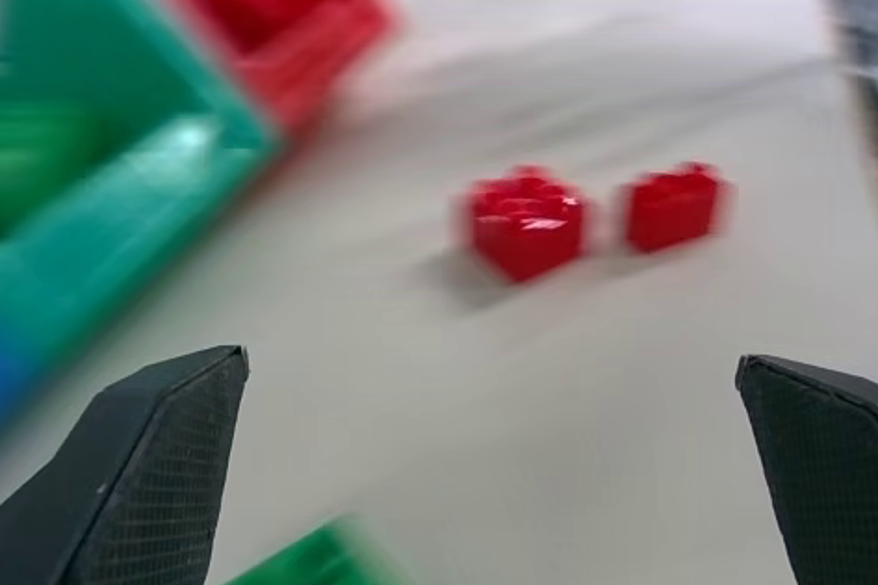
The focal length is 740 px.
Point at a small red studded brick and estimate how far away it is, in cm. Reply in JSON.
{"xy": [522, 216], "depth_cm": 23.2}
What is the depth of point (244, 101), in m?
0.25
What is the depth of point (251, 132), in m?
0.25
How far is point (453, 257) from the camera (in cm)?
25.3
